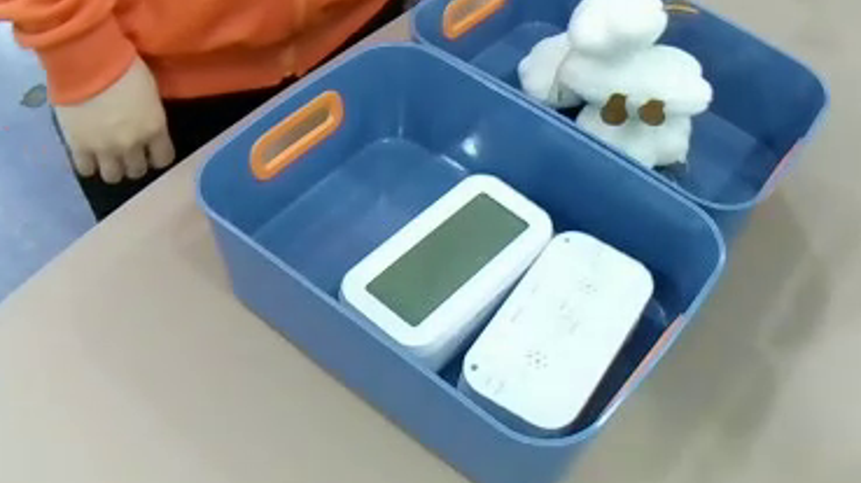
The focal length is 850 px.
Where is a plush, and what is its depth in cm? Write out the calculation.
Position in the image: (638, 87)
Edge pixels: (568, 29), (701, 112)
Apparent size = sqrt((701 - 568)**2 + (112 - 29)**2) = 157 px
Real size ~ 11.2 cm
Distance from the camera = focal length * real size / apparent size = 850 * 11.2 / 157 = 60.6 cm
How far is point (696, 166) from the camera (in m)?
0.649
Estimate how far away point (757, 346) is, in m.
0.575
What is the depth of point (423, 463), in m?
0.496
